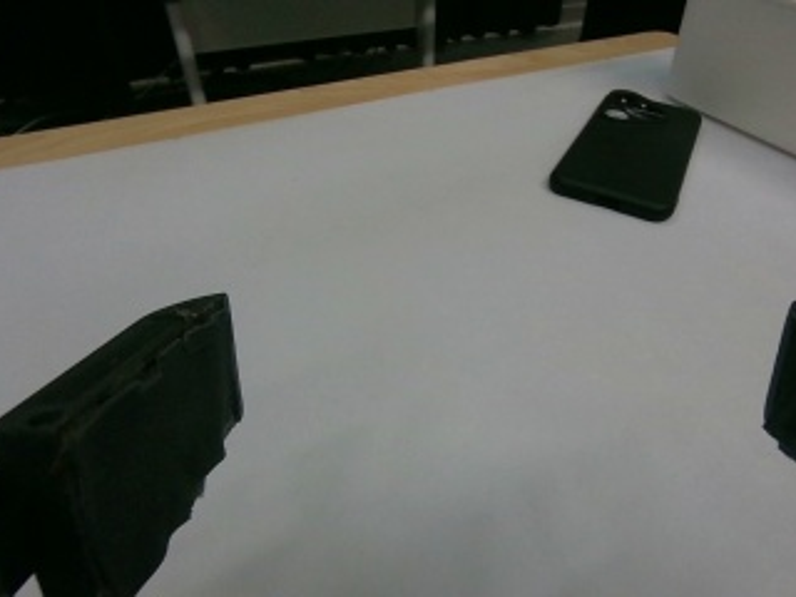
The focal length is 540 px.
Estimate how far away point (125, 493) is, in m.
0.061
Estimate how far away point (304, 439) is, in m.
0.195
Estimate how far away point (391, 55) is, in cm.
204.3
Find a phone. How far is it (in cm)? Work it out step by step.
Position in the image: (618, 170)
Edges: (577, 138), (684, 168)
Apparent size = sqrt((684 - 577)**2 + (168 - 138)**2) = 111 px
Real size ~ 7.2 cm
Distance = focal length * real size / apparent size = 540 * 7.2 / 111 = 35.0 cm
